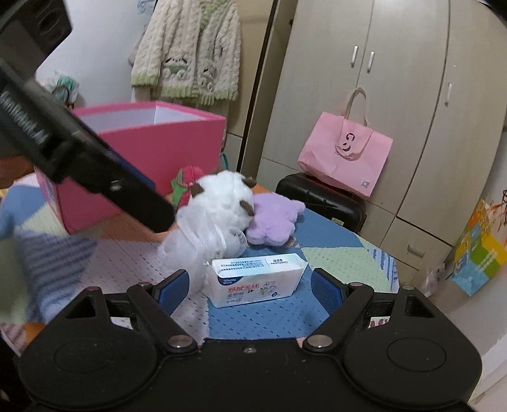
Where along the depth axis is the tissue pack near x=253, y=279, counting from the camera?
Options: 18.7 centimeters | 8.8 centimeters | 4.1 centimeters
18.7 centimeters
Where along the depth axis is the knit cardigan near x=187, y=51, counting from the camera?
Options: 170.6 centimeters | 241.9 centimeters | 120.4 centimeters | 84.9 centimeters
84.9 centimeters
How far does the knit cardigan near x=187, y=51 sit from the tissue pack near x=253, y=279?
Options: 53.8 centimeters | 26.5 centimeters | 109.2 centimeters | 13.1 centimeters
109.2 centimeters
